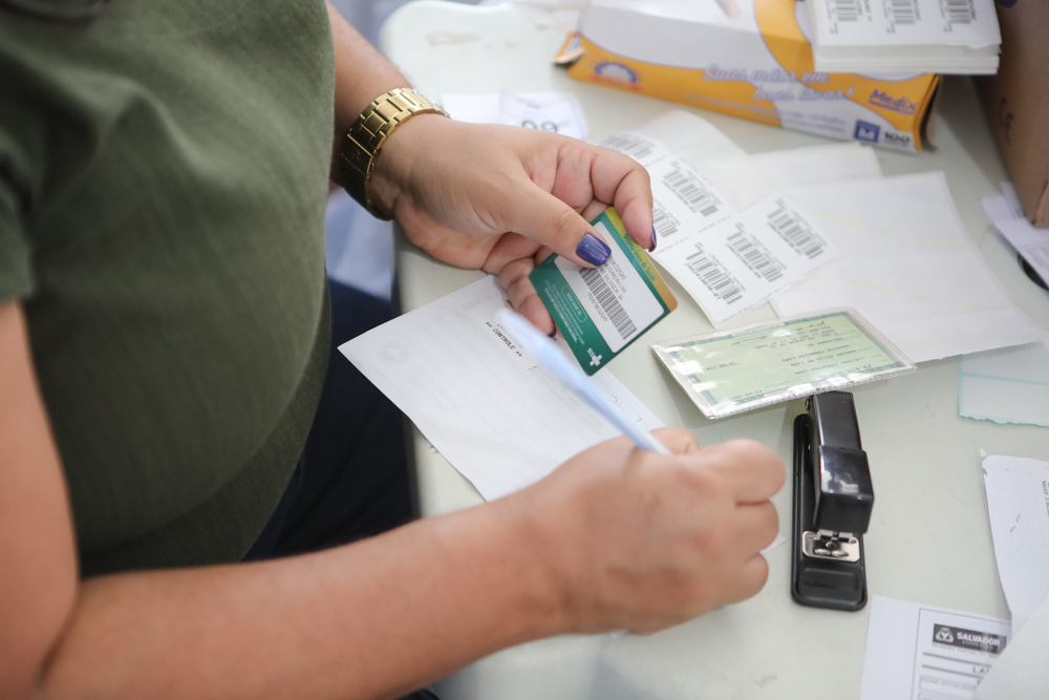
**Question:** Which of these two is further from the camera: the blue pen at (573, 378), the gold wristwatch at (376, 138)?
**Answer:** the gold wristwatch

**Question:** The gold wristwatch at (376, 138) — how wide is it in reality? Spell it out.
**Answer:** two centimetres

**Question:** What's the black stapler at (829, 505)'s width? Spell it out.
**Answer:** three centimetres

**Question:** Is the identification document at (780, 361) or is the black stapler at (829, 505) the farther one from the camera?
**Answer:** the identification document

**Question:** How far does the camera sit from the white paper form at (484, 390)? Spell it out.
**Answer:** forty-six centimetres

